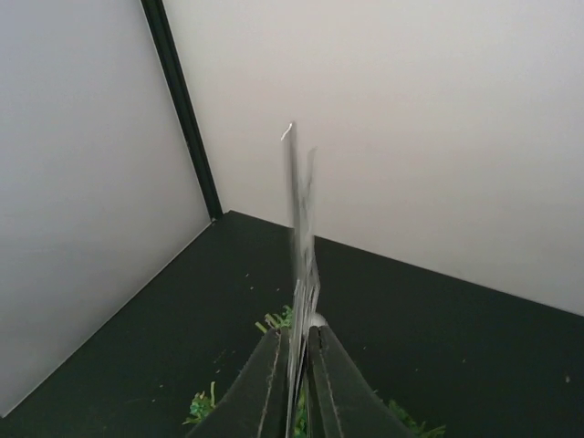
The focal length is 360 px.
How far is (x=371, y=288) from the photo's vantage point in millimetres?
737

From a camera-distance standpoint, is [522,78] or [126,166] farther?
[126,166]

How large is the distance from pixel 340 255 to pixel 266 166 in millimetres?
268

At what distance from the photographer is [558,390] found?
54.5 centimetres

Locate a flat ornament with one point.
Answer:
[299,228]

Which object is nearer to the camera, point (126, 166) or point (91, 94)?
point (91, 94)

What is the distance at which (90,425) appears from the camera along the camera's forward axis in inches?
23.27

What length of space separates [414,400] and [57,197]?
707 millimetres

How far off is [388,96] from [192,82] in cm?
43.9

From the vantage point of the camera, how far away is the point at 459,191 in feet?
2.040

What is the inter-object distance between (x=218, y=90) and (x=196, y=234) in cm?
41.6

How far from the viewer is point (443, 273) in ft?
2.475

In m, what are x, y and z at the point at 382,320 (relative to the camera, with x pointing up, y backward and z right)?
(-0.191, -0.676, 0.179)

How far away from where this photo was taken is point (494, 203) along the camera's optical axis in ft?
1.980

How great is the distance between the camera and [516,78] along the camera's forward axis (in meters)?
0.476

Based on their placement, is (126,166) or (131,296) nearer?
(126,166)

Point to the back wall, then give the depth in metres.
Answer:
(411,137), 0.607 metres

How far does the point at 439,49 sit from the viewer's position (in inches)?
19.76

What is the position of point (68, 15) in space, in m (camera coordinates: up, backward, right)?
(0.339, -0.584, -0.363)
